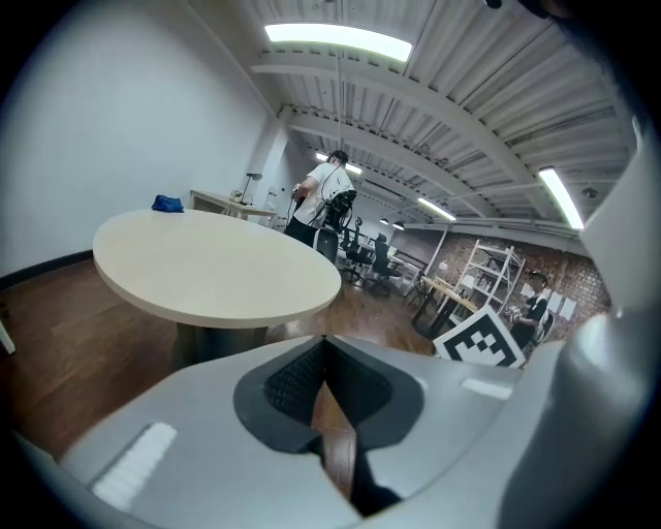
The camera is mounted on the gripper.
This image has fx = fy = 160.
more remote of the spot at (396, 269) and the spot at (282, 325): spot at (396, 269)
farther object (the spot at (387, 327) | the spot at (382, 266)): spot at (382, 266)
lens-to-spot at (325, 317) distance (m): 1.53
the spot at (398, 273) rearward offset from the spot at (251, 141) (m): 0.85
